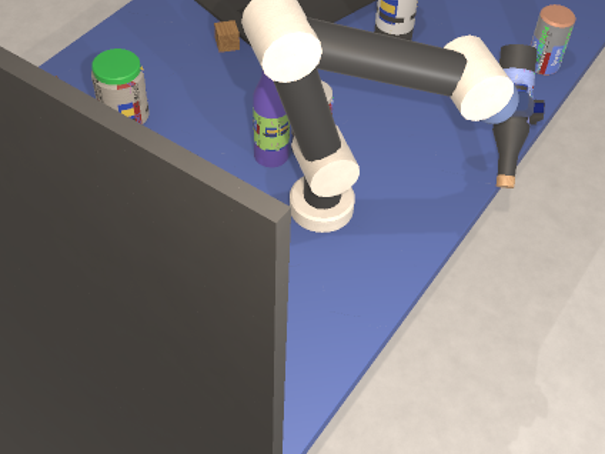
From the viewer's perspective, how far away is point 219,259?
761 mm

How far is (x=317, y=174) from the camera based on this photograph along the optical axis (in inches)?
50.77

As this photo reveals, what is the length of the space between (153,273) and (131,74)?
0.666 meters

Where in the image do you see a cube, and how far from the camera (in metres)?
[227,36], 1.643 metres

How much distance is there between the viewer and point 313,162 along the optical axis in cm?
129.5

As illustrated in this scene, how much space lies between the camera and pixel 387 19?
64.50 inches

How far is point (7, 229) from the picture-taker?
1.017 meters

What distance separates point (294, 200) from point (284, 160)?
0.119 metres

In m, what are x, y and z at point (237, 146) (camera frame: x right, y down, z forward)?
(-0.113, -0.141, 1.513)

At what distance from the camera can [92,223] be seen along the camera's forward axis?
86.9 centimetres

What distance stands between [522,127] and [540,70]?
315 millimetres

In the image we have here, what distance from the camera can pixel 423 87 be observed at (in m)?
1.165

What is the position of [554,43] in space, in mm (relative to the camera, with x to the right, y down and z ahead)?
(471, -343, 1598)

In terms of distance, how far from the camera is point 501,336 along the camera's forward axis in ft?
7.860
